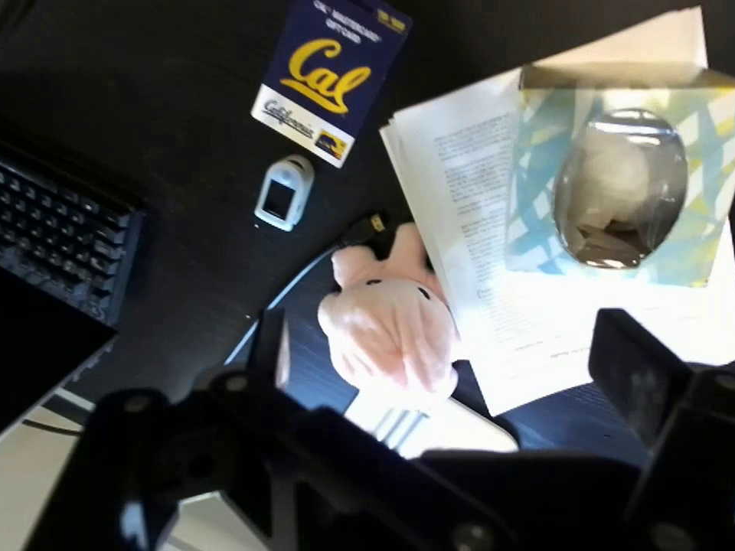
Checking: how far is the box near (x=714, y=145) from my camera right now? In cm, please.
Approx. 30.0cm.
how much farther is the surface at (x=512, y=422) compared to the surface at (x=501, y=92)
In cm, please.
Approx. 13.9cm.
Checking: how far is the surface at (x=598, y=139) from my camera right now? In cm, please.
Approx. 32.1cm.
distance from the box near (x=714, y=145) to the surface at (x=512, y=422)? In cm, please.
Approx. 35.3cm.
In this picture, how far from the camera is the surface at (x=269, y=477)? In cm, please.
Approx. 9.7cm.
depth of the surface at (x=700, y=119)
In cm, please.
Approx. 29.7cm.
How much distance lies between the surface at (x=269, y=477) and the surface at (x=666, y=77), point to point? In cm, please.
Approx. 33.6cm.
I'd like the distance from the camera to the surface at (x=671, y=203). In cm, please.
Approx. 32.6cm.
